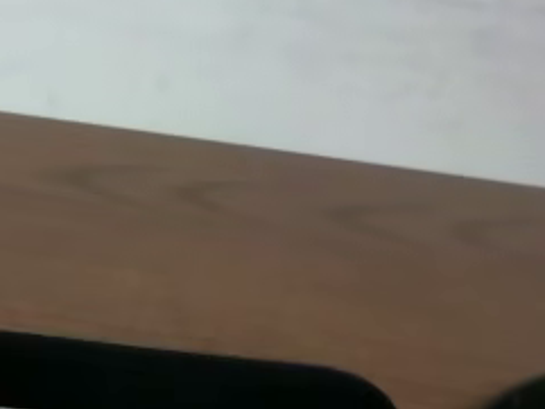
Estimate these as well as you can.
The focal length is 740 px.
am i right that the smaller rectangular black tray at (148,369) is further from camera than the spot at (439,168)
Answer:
no
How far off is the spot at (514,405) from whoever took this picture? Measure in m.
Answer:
Depth: 0.392 m.
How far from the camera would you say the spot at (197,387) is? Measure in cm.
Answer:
About 32.2 cm from the camera.
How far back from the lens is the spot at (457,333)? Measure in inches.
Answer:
I'd estimate 18.2 in.
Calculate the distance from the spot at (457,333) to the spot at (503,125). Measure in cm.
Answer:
25.1 cm or so.
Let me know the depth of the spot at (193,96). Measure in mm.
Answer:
602 mm or so.
